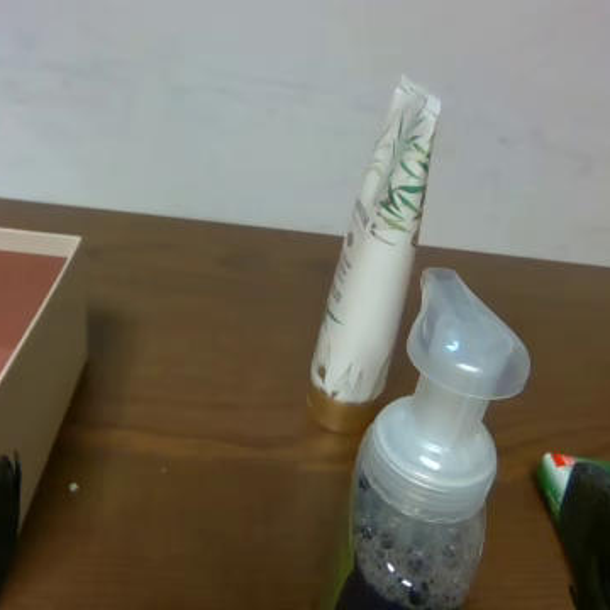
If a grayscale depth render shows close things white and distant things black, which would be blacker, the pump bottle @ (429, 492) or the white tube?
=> The white tube
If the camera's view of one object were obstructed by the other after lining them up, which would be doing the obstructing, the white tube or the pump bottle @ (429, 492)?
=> The pump bottle
